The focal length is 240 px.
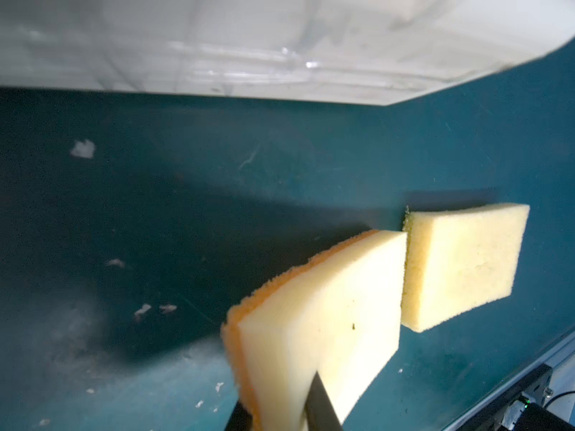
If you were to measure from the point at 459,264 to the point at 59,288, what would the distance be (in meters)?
0.21

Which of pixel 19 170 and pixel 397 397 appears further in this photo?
pixel 397 397

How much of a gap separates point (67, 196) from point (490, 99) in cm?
24.3

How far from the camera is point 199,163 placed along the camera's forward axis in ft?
0.32

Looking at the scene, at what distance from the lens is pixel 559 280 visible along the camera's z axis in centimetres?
30.0

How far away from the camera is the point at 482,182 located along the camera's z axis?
0.19 metres

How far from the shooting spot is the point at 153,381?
0.10 meters

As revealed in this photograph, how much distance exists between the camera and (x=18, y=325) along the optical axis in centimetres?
7.9

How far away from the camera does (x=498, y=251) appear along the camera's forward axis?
0.18 metres

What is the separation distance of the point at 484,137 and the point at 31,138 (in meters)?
0.25

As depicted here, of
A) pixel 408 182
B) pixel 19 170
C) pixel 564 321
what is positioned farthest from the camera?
pixel 564 321

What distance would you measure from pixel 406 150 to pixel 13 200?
0.576 ft

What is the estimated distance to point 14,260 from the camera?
77 mm

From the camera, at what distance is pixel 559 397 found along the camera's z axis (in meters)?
0.39

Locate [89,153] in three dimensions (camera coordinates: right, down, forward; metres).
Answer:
(-0.067, -0.019, 0.082)

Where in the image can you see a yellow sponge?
[327,310]

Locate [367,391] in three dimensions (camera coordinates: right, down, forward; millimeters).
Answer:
(59, 121, 169)

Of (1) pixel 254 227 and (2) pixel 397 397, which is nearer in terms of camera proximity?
(1) pixel 254 227
